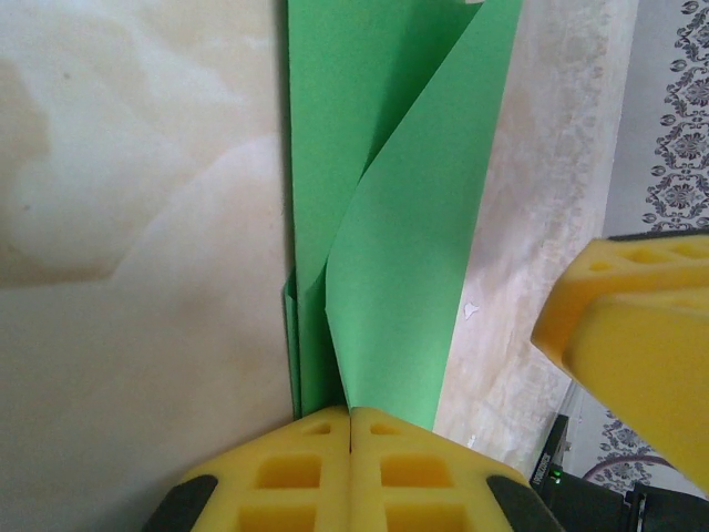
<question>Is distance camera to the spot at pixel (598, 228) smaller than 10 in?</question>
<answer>No</answer>
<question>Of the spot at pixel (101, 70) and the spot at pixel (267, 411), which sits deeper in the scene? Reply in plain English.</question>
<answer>Between the spot at pixel (101, 70) and the spot at pixel (267, 411), the more distant from the lens is the spot at pixel (267, 411).</answer>
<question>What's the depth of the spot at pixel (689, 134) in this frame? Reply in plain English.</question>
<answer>The distance from the camera to the spot at pixel (689, 134) is 19.9 in.</answer>
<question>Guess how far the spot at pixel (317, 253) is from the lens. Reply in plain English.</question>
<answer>The picture puts the spot at pixel (317, 253) at a depth of 3.2 in.</answer>
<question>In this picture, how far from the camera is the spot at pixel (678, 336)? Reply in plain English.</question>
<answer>The z-distance from the camera to the spot at pixel (678, 336) is 2.7 in.</answer>
